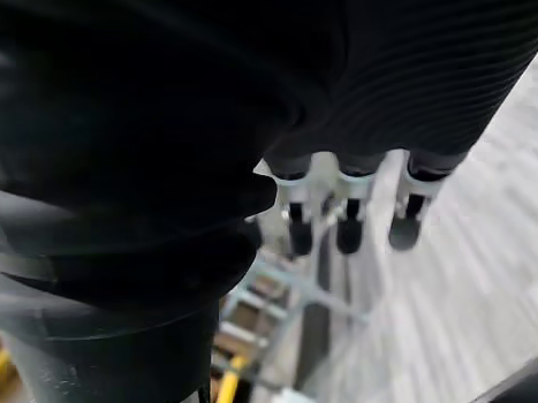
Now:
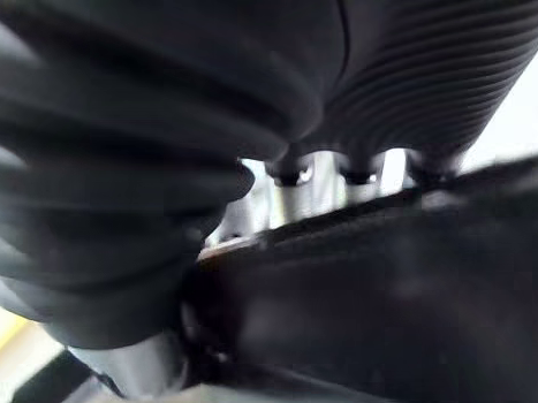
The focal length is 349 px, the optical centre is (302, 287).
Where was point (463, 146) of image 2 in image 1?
on the gripper
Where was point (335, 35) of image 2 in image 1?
on the gripper
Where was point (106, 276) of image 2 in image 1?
on the gripper
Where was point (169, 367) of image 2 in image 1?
on the gripper
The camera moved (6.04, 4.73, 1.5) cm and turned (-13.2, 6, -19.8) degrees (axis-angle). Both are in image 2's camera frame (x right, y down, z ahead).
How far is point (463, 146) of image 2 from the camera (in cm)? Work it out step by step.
In image 1: it moves with the camera, so can't triangulate
Estimated depth ≈ 8.9 cm
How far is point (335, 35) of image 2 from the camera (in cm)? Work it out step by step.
In image 1: it moves with the camera, so can't triangulate
Estimated depth ≈ 5.2 cm
